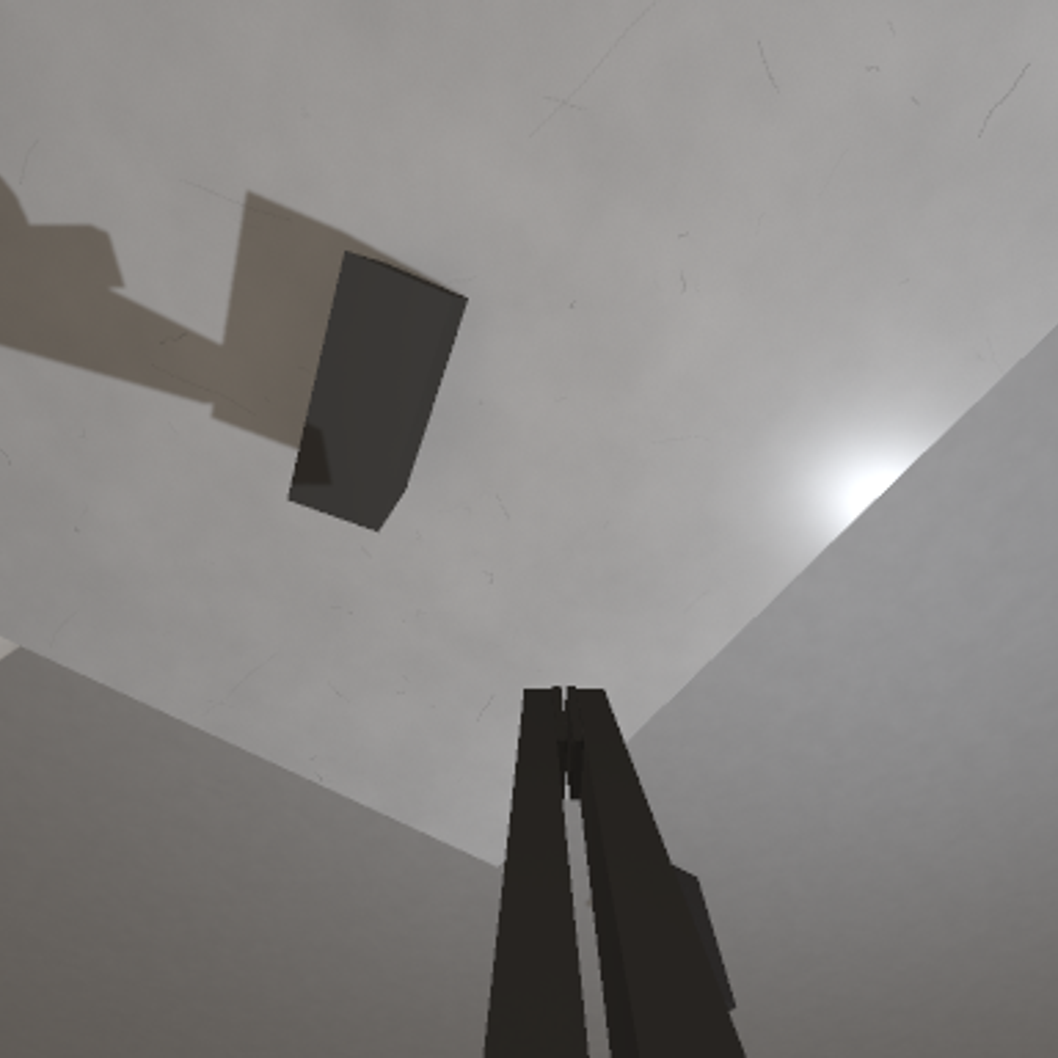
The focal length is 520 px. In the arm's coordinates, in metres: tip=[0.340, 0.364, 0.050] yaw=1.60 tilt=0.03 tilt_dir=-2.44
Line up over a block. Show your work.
Block: pixel (373, 389)
Spot straight below the gripper: (544, 507)
Gap right in the picture ~ -0.059 m
Gap up in the picture ~ 0.061 m
Picture right, in the arm's axes = (cos(yaw), sin(yaw)) = (cos(1.60), sin(1.60)) = (-0.029, 1.000)
Picture up, in the arm's axes = (-sin(yaw), cos(yaw)) = (-1.000, -0.029)
Move = gap right * picture right + gap up * picture up = -0.059 * (-0.029, 1.000) + 0.061 * (-1.000, -0.029) = (-0.059, -0.061) m
Goal = tip + move = (0.340, 0.364) + (-0.059, -0.061) = (0.281, 0.303) m
Distance to move = sqrt((-0.059)**2 + (-0.061)**2) = 0.085 m
Lined up before the move (within 0.02 m)? 0.085 >= 0.02, so no
